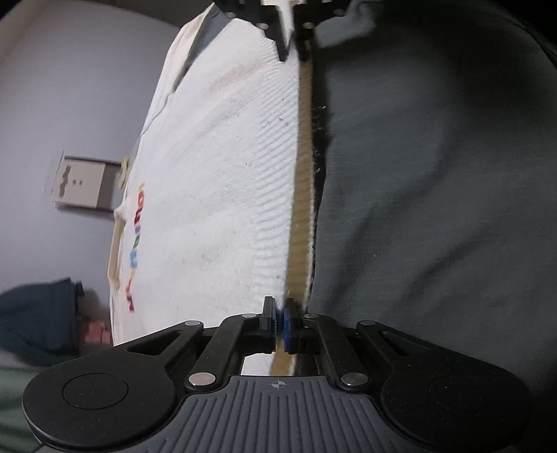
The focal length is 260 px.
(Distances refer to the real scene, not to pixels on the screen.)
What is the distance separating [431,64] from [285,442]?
0.171 metres

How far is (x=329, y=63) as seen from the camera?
0.511 feet

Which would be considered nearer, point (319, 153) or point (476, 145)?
point (476, 145)

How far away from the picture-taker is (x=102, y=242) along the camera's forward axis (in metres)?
1.544

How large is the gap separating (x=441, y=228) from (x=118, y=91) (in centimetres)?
231.8

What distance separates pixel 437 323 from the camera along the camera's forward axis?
0.100 metres

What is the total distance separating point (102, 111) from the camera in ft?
4.879

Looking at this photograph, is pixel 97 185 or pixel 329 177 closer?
pixel 329 177

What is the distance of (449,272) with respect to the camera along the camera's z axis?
0.322ft

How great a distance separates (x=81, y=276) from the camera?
4.643ft

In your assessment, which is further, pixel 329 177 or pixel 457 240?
pixel 329 177

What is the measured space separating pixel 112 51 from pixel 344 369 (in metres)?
2.618

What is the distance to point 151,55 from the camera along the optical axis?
5.610ft

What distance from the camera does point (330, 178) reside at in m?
0.150

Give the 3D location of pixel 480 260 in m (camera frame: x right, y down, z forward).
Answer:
(0.085, 0.008, 0.087)

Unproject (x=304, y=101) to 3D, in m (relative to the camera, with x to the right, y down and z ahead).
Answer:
(0.018, -0.099, 0.167)

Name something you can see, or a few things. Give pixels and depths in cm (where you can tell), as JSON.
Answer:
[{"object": "dark grey bed cover", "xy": [435, 174], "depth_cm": 10.3}, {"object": "sweater", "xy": [215, 181]}]

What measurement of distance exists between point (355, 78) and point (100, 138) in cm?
203.1
